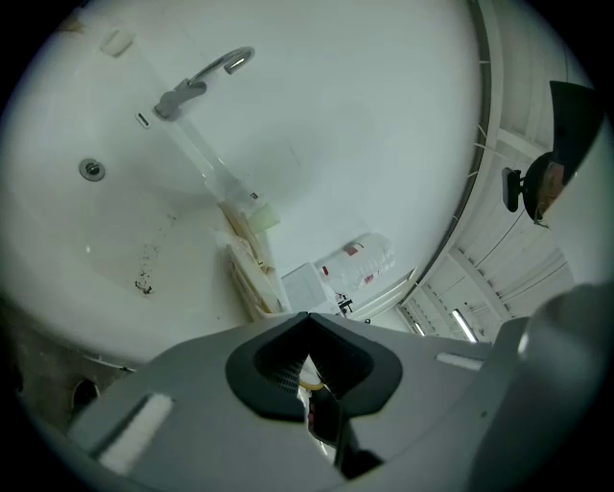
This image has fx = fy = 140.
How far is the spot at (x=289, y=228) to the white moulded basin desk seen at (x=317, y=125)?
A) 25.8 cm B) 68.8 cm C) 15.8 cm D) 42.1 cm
D

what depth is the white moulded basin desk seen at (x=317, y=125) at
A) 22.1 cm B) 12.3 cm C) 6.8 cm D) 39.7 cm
D

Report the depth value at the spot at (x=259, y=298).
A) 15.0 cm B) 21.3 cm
B

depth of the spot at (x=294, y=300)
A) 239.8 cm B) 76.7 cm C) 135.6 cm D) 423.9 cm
B

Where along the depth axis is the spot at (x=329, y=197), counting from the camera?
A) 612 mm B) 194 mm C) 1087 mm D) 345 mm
A

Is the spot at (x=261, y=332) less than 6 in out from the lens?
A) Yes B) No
A

